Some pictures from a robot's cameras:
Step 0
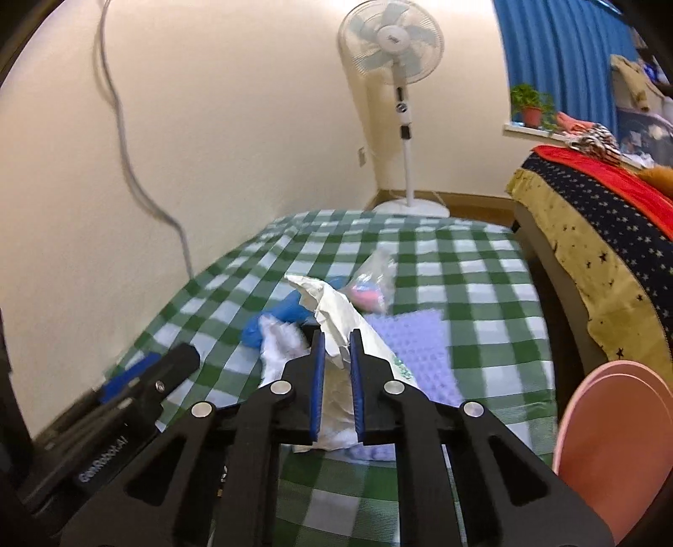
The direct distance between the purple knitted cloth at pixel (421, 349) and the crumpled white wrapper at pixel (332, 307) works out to 0.11 m.
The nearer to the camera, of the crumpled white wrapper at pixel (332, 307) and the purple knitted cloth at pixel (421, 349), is the crumpled white wrapper.
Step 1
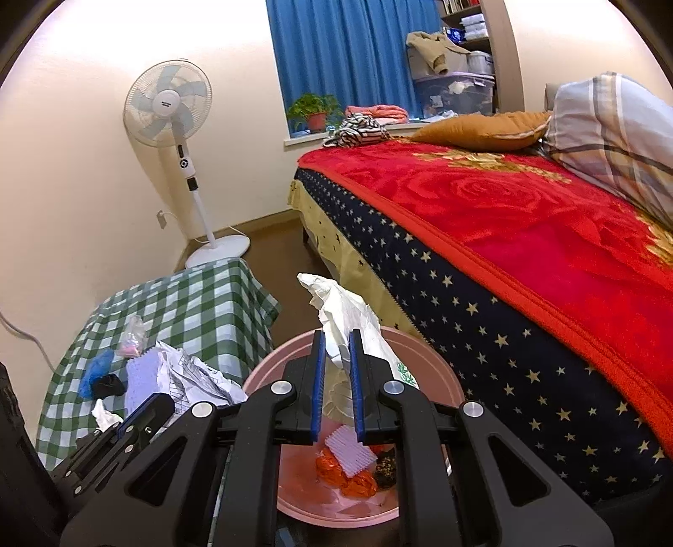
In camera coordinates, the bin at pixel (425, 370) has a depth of 0.29 m.
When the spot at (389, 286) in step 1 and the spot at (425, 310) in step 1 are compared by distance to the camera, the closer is the spot at (425, 310) in step 1.
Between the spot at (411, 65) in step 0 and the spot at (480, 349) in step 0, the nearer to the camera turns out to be the spot at (480, 349) in step 0.
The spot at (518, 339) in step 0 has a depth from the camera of 0.20 m.
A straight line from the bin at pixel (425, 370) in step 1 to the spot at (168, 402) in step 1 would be 0.27 m long.
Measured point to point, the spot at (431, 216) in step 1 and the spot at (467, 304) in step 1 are 0.12 m apart.
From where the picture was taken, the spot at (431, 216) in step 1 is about 0.28 m away.
